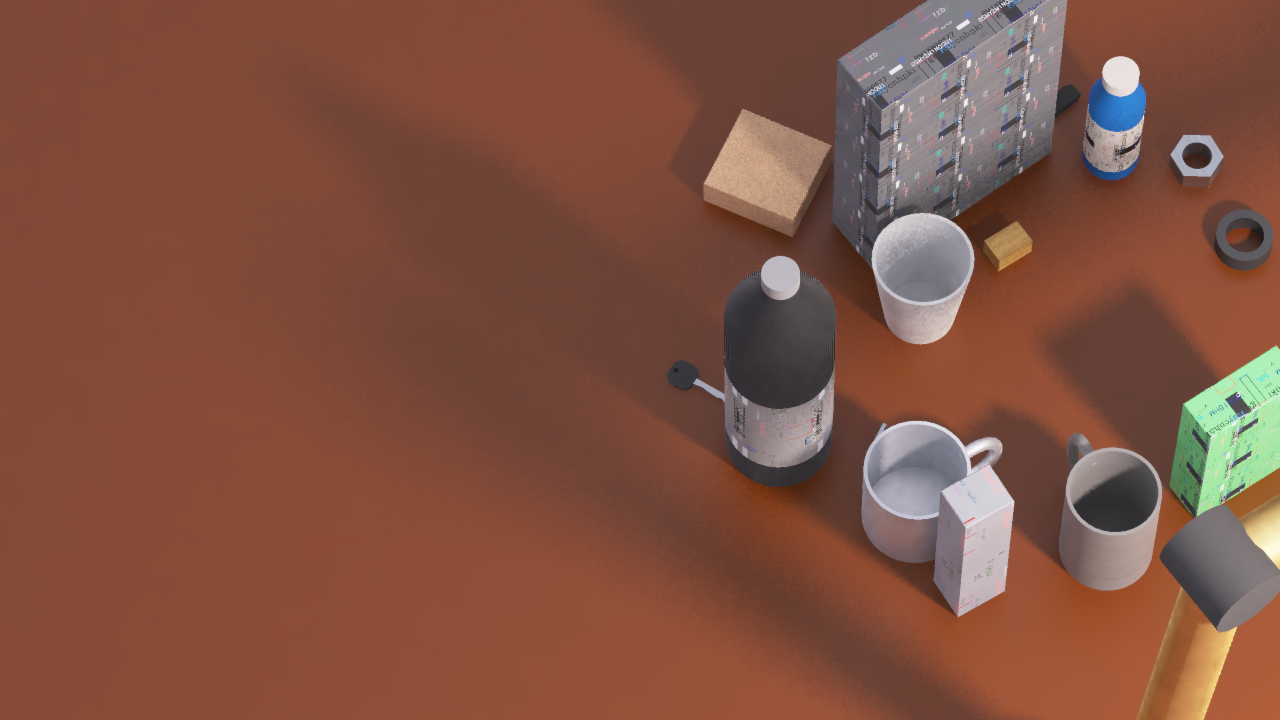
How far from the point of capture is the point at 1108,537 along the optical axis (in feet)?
14.615

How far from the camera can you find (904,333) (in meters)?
4.631

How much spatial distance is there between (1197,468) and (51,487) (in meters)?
0.935

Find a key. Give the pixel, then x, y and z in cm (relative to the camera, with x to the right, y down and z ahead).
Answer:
(689, 379), at (4.1, 1.6, 463.5)

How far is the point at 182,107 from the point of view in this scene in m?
4.753

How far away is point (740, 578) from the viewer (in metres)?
4.564

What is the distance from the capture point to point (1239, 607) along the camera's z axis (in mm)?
3988

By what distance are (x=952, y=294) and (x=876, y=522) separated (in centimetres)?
19.6

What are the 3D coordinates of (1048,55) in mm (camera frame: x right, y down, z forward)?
(330, -246, 4545)

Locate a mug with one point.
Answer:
[1108,515]

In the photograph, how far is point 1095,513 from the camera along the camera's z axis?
15.020ft

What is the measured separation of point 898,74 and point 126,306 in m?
0.701

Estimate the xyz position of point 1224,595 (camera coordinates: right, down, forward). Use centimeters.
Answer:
(41.3, 16.7, 397.7)

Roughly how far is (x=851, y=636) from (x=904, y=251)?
1.072 ft

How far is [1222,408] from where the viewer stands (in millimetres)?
4439

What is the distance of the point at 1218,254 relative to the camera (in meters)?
4.673
